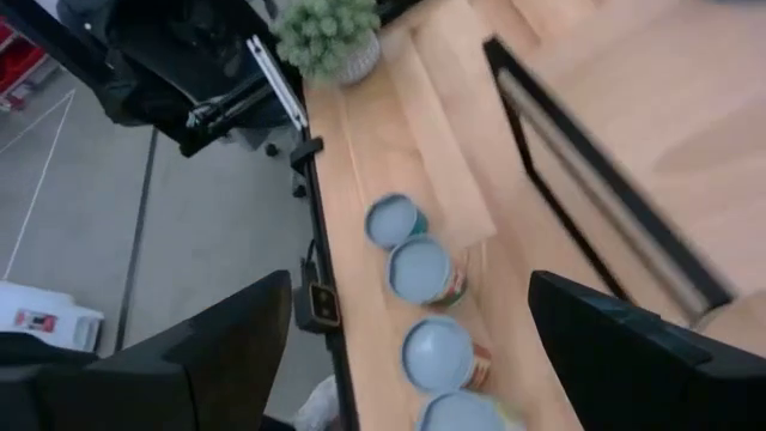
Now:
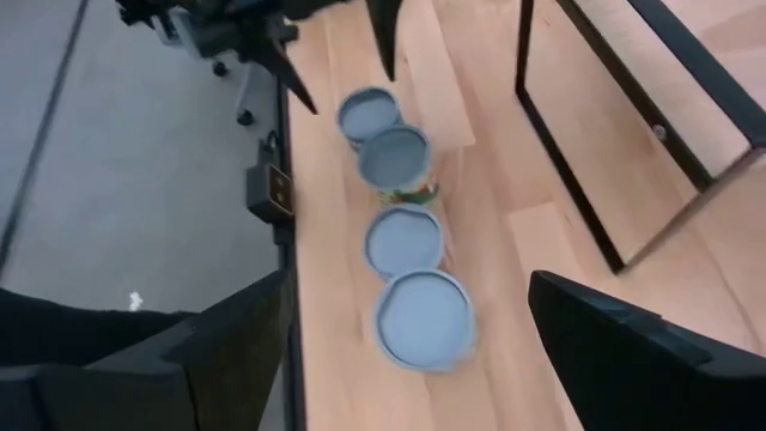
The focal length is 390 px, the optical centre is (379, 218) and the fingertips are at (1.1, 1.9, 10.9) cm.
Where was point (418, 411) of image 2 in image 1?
out of view
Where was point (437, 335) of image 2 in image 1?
out of view
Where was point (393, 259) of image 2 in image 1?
[428, 373]
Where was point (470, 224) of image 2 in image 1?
[502, 317]
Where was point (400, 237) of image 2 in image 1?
[432, 350]
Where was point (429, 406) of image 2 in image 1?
out of view
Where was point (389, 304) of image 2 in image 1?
[428, 425]
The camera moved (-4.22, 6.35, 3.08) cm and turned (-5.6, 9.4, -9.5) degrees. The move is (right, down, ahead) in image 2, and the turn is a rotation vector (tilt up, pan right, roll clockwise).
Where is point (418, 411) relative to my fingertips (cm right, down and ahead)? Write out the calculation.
In image 1: out of view, so can't triangulate
Depth ≈ 29.8 cm
Right of the camera = (x - centre x) * depth / focal length = (418 - 379) * 29.8 / 390 = 3.0 cm
Down from the camera = (y - centre y) * depth / focal length = (411 - 218) * 29.8 / 390 = 14.7 cm
Offset = (right, down, depth) - fingertips = (3.0, 14.7, 29.8) - (1.1, 1.9, 10.9) = (1.9, 12.8, 18.9) cm
Between the fingers? no
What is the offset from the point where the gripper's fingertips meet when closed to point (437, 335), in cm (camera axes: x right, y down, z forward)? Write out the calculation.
In image 1: out of view, so can't triangulate
Depth ≈ 24.1 cm
Right of the camera = (x - centre x) * depth / focal length = (437 - 379) * 24.1 / 390 = 3.6 cm
Down from the camera = (y - centre y) * depth / focal length = (335 - 218) * 24.1 / 390 = 7.2 cm
Offset = (right, down, depth) - fingertips = (3.6, 7.2, 24.1) - (1.1, 1.9, 10.9) = (2.5, 5.3, 13.2) cm
Between the fingers? no
